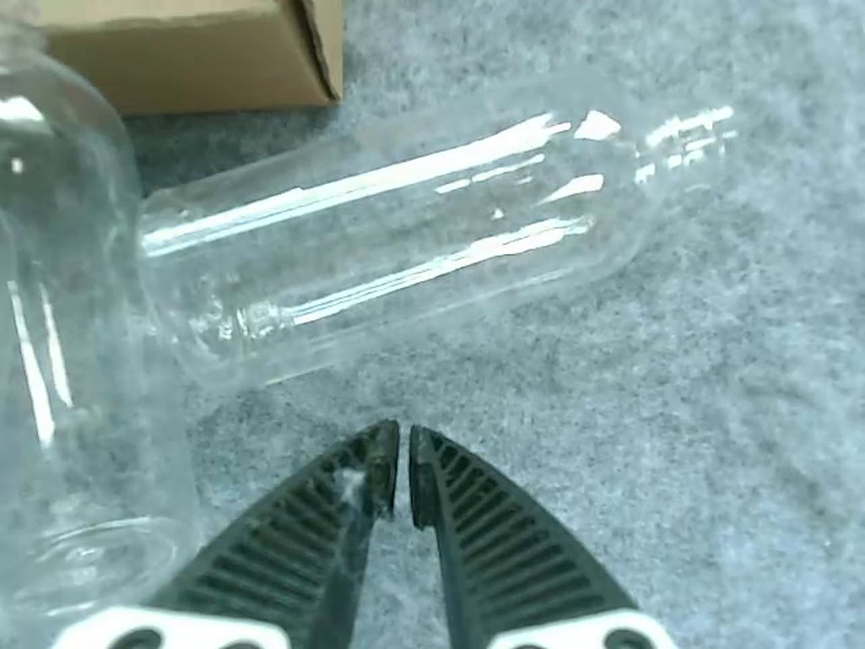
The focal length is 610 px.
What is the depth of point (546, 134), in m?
0.144
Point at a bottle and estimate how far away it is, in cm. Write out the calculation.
Location: (289, 262)
Endpoints: (153, 306), (731, 127)
Span in pixels = sqrt((731 - 153)^2 + (306 - 127)^2) = 605 px
True span ≈ 14.1 cm
Distance = focal length * true span / span in pixels = 610 * 14.1 / 605 = 14.2 cm
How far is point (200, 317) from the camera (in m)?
0.142
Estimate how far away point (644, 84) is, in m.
0.145
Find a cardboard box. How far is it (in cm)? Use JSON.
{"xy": [157, 54], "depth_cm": 11.8}
